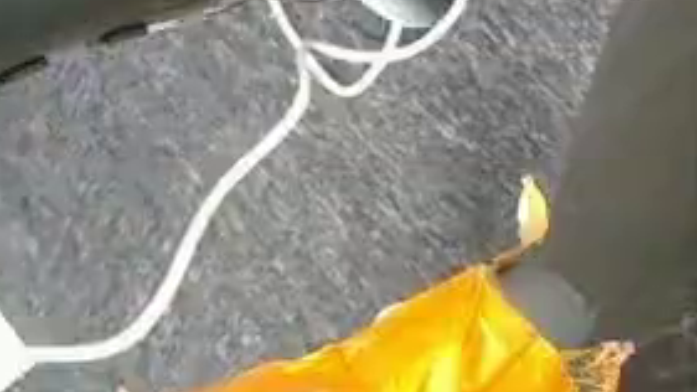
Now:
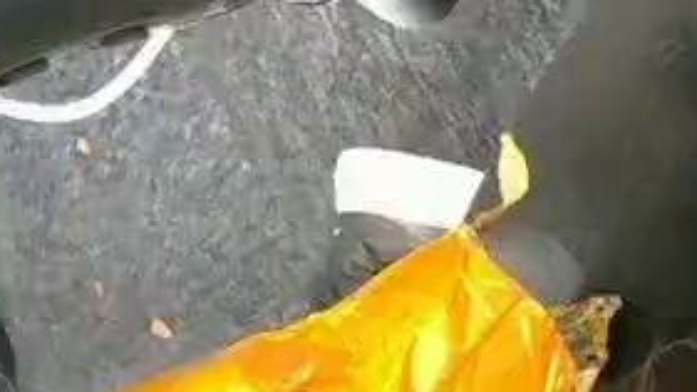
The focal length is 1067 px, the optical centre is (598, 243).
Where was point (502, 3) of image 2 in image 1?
[491, 146]
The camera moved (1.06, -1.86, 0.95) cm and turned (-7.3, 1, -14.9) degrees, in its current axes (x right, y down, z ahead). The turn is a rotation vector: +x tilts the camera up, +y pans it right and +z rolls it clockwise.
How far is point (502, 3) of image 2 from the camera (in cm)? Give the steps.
Match in image 1: (491, 146)
Lens distortion: small
Corrected for the turn = (491, 146) rotated by (7.3, -1, 14.9) degrees = (517, -20)
Shift in y = -20 − 3 = -23 px
Pixels from centre = -20 − 243 = -263 px
Depth = (focal length × move down − pixels from centre × move ahead) / shift = (1067 × (-1.86) − (-263) × 0.95) / (-23) = (-1984.62 − (-249.85)) / (-23) = -1734.77 / (-23) = 75.4 cm
